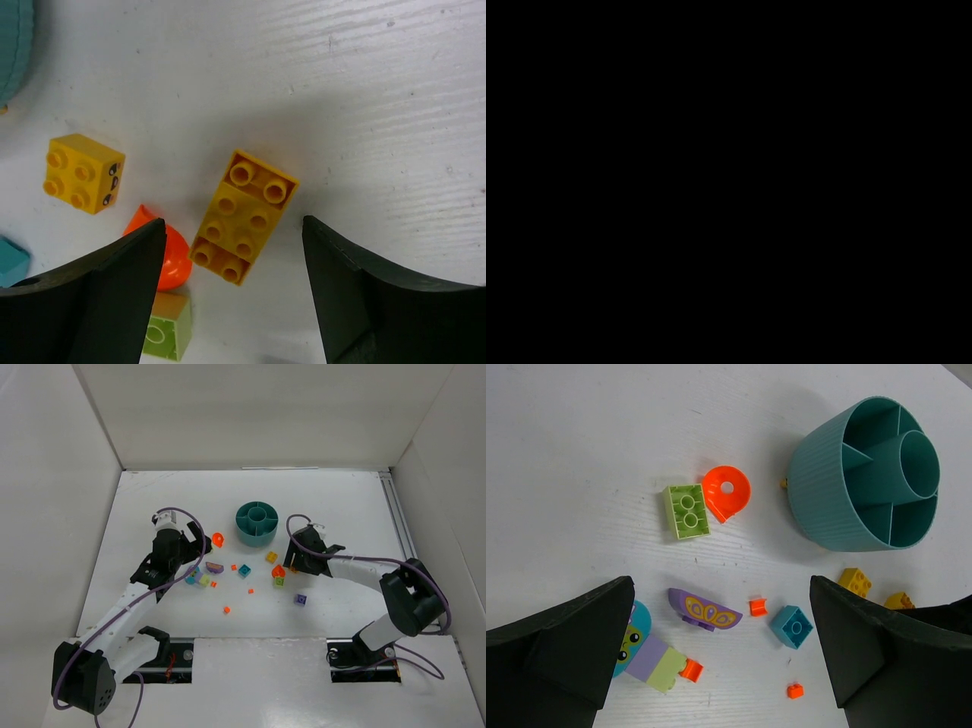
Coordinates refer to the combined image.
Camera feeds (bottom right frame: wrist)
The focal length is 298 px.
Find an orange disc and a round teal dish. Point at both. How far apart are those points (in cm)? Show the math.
Orange disc: at (727, 492), depth: about 29.6 cm
Round teal dish: at (820, 492), depth: about 27.1 cm
Offset in the image plane: about 8.6 cm
Depth offset = 29.6 - 27.1 = 2.5 cm
Distance = sqrt(offset in the image plane^2 + depth offset^2) = sqrt(8.6^2 + 2.5^2) = 9.0 cm
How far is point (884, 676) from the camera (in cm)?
7.8
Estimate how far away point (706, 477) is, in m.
0.280
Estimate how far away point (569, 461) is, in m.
0.240
